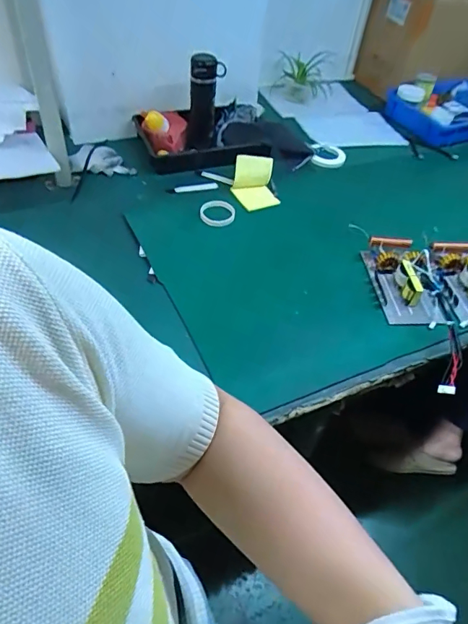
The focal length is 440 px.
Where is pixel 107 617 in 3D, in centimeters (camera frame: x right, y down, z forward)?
(-5.2, 12.6, 18.2)

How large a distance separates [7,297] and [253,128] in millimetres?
1240

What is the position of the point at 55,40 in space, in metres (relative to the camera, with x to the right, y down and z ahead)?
(-0.547, -0.834, 1.352)

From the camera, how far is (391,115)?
65.19 inches

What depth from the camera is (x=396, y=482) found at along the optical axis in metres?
1.600

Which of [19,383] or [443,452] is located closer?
[19,383]

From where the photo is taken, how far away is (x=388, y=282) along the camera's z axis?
3.310ft

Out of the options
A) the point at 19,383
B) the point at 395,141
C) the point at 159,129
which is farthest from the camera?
the point at 395,141

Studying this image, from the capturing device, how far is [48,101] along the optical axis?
103.2 centimetres

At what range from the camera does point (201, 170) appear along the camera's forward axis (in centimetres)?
123.9

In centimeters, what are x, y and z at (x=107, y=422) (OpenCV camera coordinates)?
(-6.0, 5.2, 20.9)

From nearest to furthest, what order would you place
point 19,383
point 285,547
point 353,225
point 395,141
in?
1. point 19,383
2. point 285,547
3. point 353,225
4. point 395,141

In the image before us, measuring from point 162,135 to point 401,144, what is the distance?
0.772 m

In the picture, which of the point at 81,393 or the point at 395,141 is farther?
the point at 395,141

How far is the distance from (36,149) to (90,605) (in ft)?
3.761

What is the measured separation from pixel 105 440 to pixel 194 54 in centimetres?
118.3

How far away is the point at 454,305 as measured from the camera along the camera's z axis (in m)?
0.969

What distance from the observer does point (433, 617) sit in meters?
0.236

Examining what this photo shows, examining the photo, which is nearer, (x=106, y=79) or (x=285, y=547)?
(x=285, y=547)

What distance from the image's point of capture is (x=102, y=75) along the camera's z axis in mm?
1296

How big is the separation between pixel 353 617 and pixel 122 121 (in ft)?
4.456

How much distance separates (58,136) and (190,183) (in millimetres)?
349

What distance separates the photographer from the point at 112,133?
4.480ft
